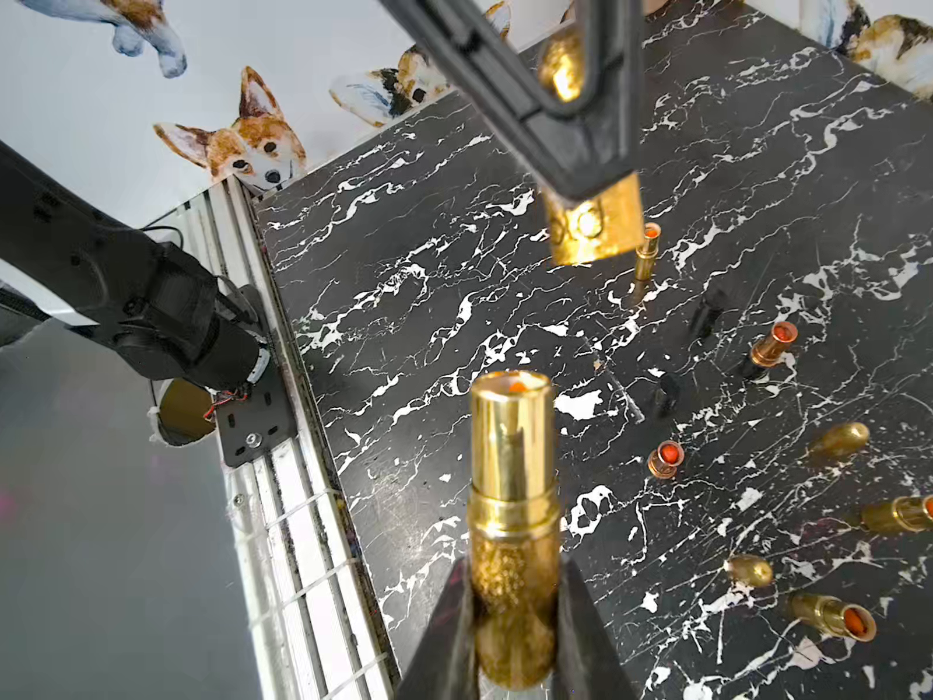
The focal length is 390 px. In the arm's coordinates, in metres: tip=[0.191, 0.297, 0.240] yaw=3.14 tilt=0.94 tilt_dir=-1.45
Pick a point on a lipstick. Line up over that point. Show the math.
Lipstick: at (509, 447)
Where the gripper would land: (522, 577)
Error right in the picture ≈ 0.004 m
Error up in the picture ≈ 0.020 m
Picture right, in the arm's axes = (cos(yaw), sin(yaw)) = (cos(3.14), sin(3.14)) = (-1.000, 0.002)
Picture up, in the arm's axes = (-sin(yaw), cos(yaw)) = (-0.002, -1.000)
Move = error right × picture right + error up × picture up = 0.004 × (-1.000, 0.002) + 0.020 × (-0.002, -1.000) = (-0.004, -0.020) m
Goal = tip + move = (0.191, 0.297) + (-0.004, -0.020) = (0.187, 0.277) m
Length of the move = √((-0.004)² + (-0.020)²) = 0.02040 m
Already lined up (within 0.02 m)? 0.02040 ≥ 0.02, so no
